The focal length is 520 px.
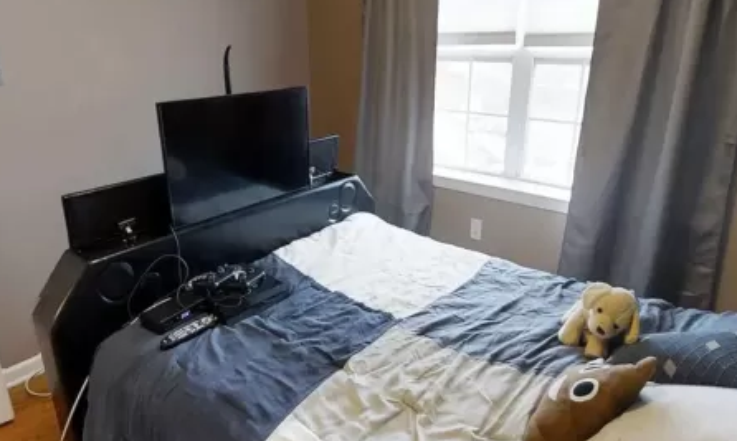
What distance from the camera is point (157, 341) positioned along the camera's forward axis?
138 centimetres

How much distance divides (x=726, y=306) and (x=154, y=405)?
7.41 ft

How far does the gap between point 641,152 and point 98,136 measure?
2350mm

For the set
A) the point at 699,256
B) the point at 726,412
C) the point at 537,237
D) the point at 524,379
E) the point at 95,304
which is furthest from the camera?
the point at 537,237

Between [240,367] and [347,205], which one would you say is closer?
[240,367]

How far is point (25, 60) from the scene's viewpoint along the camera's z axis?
6.81 ft

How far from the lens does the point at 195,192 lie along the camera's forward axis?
1.74 m

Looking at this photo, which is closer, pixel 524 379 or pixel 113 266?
pixel 524 379

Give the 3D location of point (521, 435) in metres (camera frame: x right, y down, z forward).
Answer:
(0.31, 0.45, 1.07)

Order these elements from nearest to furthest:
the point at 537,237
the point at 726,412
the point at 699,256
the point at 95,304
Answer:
the point at 726,412
the point at 95,304
the point at 699,256
the point at 537,237

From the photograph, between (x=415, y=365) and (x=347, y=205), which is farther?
(x=347, y=205)

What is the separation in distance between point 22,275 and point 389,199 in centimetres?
182

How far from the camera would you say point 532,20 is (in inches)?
98.3

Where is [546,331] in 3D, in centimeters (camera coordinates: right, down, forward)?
(48, 31, 144)

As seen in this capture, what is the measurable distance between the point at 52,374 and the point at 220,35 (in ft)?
6.19

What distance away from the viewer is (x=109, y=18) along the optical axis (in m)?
2.30

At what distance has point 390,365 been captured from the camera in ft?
4.28

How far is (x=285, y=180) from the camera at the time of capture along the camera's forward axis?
209cm

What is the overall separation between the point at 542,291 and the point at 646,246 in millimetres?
751

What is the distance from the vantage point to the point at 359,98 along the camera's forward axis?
9.98ft

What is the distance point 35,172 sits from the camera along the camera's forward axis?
85.6 inches

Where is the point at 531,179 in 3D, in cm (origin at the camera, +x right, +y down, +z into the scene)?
(82, -20, 270)

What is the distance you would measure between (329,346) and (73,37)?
1788mm
